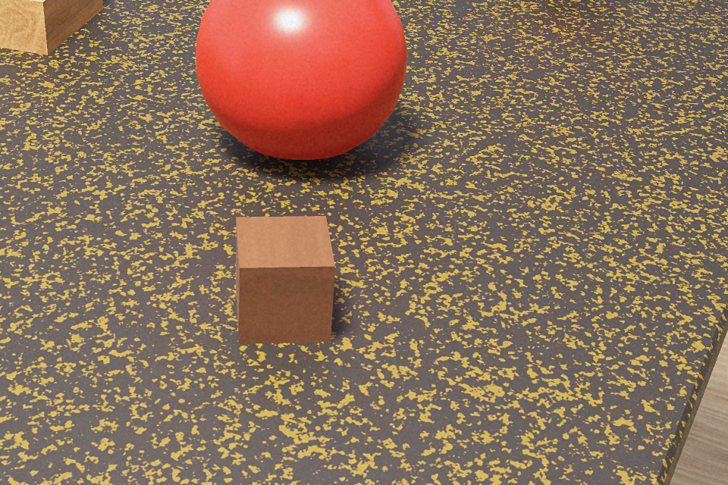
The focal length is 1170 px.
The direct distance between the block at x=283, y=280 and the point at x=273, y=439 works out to 5.1 cm.
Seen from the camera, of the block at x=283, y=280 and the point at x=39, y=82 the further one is the point at x=39, y=82.
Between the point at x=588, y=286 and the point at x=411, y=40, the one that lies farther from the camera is the point at x=411, y=40.
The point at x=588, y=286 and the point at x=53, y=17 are 28.5 cm apart.
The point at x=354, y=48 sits 42.9 cm from the camera.
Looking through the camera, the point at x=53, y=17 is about 54.2 cm away.
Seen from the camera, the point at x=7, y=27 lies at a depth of 54.1 cm.
